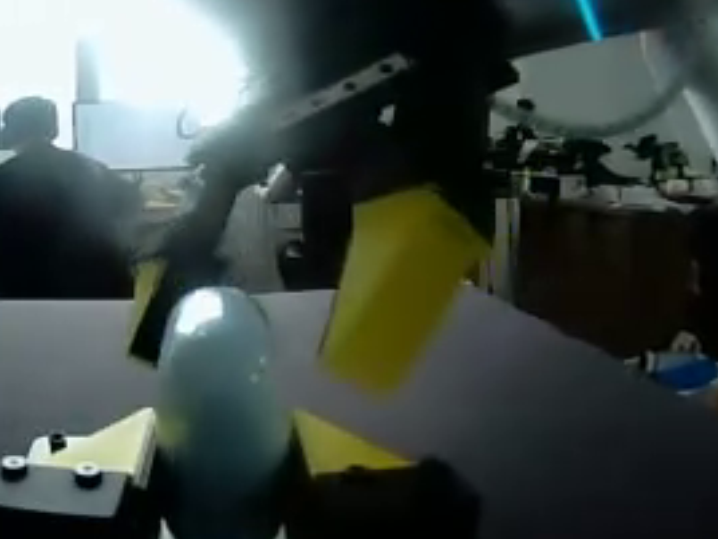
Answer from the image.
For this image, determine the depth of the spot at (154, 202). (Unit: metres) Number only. 2.057
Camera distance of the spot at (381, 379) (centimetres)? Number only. 11.4
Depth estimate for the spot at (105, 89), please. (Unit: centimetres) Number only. 244.0
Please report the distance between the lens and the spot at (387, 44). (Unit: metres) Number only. 0.163
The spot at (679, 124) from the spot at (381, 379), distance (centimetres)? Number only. 320.9
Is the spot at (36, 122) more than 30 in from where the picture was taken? yes
